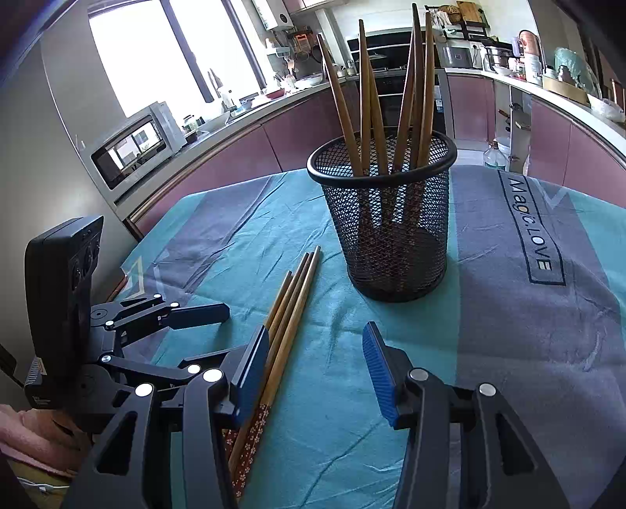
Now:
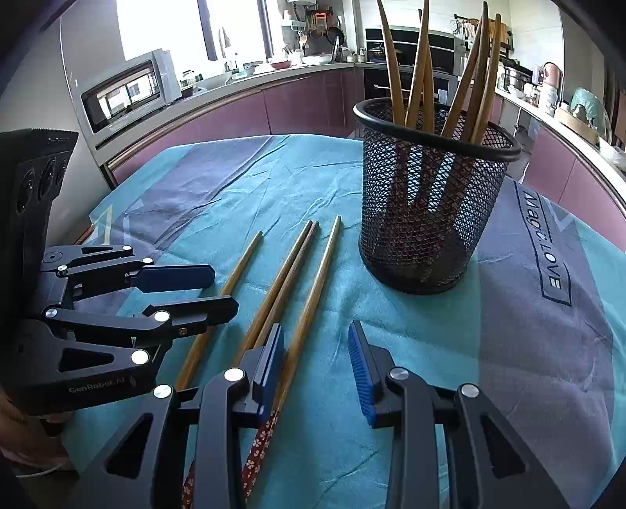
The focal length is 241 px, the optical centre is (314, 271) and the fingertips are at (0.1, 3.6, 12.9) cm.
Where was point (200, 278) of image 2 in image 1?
[219, 315]
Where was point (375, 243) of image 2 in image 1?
[355, 266]
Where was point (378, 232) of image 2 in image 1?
[355, 257]
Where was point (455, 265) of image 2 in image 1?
[427, 271]
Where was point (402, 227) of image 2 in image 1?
[372, 248]
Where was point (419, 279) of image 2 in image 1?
[395, 289]
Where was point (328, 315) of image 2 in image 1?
[322, 330]
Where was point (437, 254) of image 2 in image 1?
[406, 265]
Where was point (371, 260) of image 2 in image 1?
[355, 279]
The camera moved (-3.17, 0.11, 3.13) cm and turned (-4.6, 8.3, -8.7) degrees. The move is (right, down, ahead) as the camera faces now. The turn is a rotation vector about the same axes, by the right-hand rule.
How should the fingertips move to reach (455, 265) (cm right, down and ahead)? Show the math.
Same point in image 1: (427, 271)
Lens distortion: too large to triangulate
Depth by eye ≈ 12.3 cm
Right of the camera ≈ 8.2 cm
Down from the camera ≈ -0.3 cm
Offset = (right, down, depth) - fingertips = (8.2, -0.3, 12.3) - (0.1, 3.6, 12.9) = (8.1, -3.9, -0.6) cm
Between the fingers? no
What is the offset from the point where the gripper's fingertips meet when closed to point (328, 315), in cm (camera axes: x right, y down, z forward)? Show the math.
Same point in image 1: (322, 330)
Lens distortion: small
With the camera's turn undone = (322, 330) rotated by (4.6, -8.3, 8.7) degrees = (280, 308)
Parallax in x = 280 - 328 = -48 px
Pixels from centre = 280 - 314 = -34 px
Depth = (focal length * move right - pixels from centre * move ahead) / parallax = (241 * (-3.17) - (-34) * 3.13) / (-48) = (-763.97 - (-106.42)) / (-48) = -657.55 / (-48) = 13.7 cm
Right of the camera = (x - centre x) * depth / focal length = (328 - 314) * 13.7 / 241 = 0.8 cm
Down from the camera = (y - centre y) * depth / focal length = (315 - 271) * 13.7 / 241 = 2.5 cm
Offset = (right, down, depth) - fingertips = (0.8, 2.5, 13.7) - (0.1, 3.6, 12.9) = (0.7, -1.1, 0.8) cm
Between the fingers? maybe
